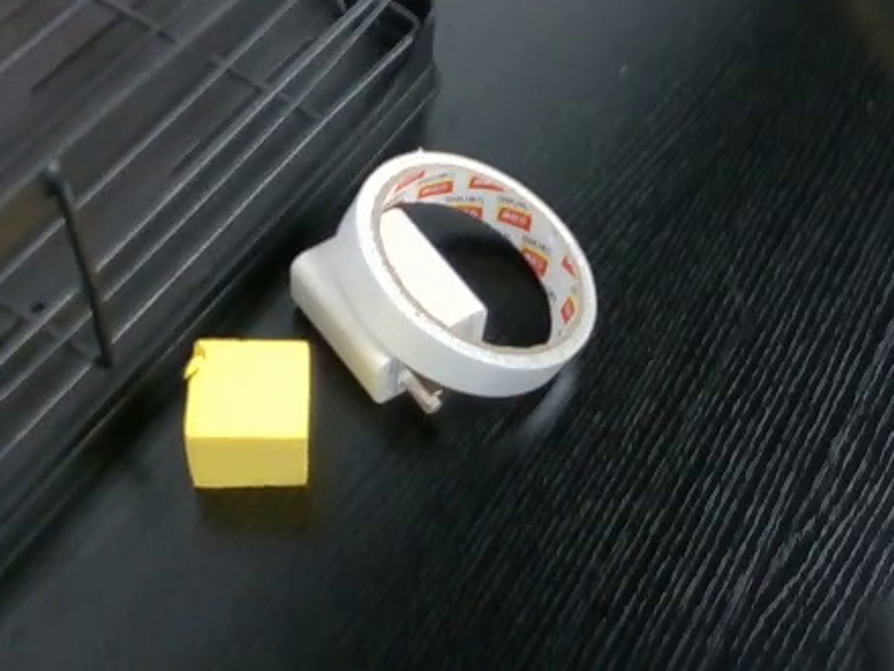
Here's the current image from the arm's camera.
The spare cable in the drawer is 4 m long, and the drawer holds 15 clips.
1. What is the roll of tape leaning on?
The roll of tape is leaning on a white blocky object with a small metal piece sticking out.
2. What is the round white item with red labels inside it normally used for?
Sticking things together
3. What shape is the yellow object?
The yellow object is shaped like a cube.
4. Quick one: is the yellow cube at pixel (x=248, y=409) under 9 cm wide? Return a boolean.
True
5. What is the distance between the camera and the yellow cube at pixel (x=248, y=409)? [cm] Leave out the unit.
38.7
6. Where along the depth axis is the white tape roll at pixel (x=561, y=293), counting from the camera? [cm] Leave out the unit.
45.8
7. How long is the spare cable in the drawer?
4 m
